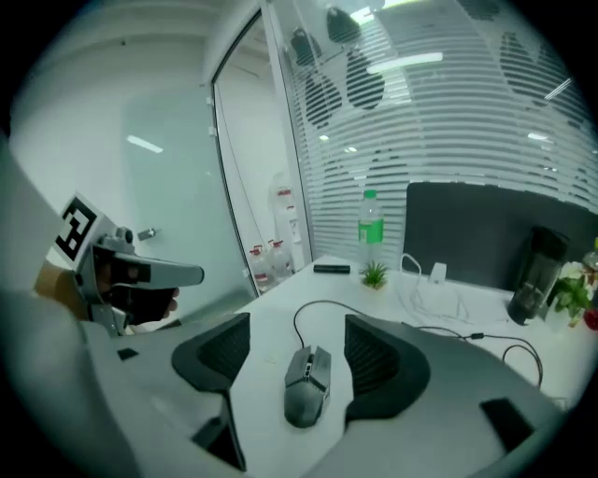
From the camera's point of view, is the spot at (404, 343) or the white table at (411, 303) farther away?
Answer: white table at (411, 303)
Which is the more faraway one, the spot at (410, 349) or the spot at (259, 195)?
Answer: spot at (259, 195)
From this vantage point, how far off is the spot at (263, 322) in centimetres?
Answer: 29
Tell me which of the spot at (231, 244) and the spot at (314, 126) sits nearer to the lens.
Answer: spot at (314, 126)
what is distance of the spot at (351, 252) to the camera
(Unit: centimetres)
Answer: 50
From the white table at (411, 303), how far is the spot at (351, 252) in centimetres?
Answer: 27
